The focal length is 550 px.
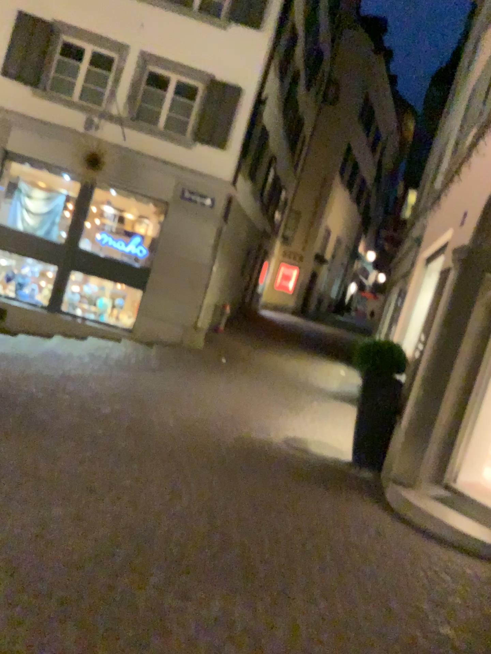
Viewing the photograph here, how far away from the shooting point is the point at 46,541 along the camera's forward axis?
105 inches

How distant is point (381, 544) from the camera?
12.5ft

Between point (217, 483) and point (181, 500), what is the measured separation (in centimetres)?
61

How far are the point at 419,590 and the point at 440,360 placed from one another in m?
2.31

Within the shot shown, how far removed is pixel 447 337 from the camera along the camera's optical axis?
16.1 ft

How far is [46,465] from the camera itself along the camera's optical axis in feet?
12.3

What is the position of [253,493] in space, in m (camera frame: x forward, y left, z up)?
(4.22, -0.07, -1.33)

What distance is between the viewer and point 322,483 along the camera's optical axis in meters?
4.96

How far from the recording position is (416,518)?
450 centimetres

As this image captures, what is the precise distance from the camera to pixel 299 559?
3.19 meters

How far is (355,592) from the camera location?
115 inches

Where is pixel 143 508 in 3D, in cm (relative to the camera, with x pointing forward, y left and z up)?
(339, 63, -117)

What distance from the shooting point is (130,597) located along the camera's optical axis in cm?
234

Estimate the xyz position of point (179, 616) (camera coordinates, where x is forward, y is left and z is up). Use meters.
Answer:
(2.30, 0.28, -1.24)

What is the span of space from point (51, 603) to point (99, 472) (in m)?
1.73
